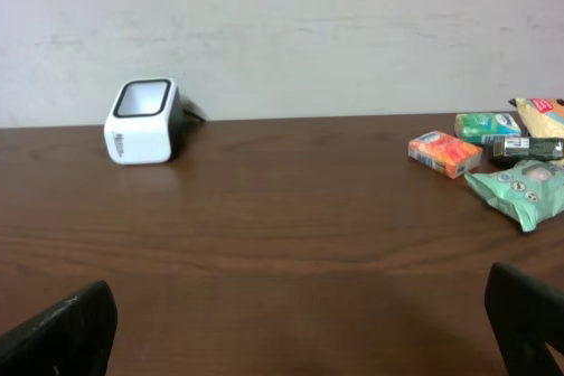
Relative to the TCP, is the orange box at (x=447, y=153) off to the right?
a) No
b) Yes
b
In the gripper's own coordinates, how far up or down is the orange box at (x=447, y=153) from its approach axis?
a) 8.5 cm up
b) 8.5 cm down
b
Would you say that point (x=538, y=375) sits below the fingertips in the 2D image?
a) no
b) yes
b
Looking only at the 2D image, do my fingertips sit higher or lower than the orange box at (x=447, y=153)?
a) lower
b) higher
a
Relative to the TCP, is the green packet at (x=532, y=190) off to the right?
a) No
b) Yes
b
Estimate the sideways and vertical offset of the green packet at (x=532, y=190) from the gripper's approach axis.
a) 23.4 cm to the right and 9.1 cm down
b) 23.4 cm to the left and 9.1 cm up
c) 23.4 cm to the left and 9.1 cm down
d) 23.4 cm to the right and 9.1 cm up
a
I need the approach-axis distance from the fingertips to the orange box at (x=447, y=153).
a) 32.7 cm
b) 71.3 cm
a
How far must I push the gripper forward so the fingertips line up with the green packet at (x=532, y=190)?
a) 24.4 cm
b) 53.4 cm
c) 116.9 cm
a
